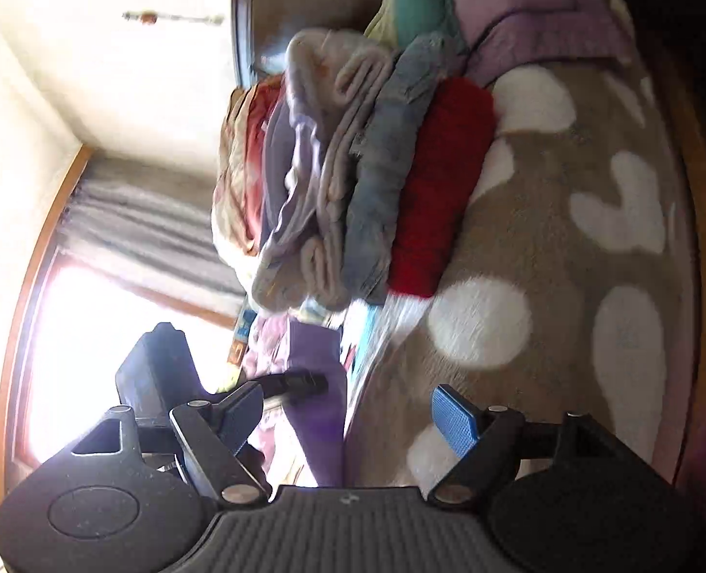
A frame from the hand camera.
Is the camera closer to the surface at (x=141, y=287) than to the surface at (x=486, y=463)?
no
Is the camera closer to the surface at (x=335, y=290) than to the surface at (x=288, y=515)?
no
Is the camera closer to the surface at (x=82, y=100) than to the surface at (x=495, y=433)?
no
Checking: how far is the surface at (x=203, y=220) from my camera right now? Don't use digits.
one hundred ninety-five centimetres
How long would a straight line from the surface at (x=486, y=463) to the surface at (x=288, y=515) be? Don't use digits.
four centimetres
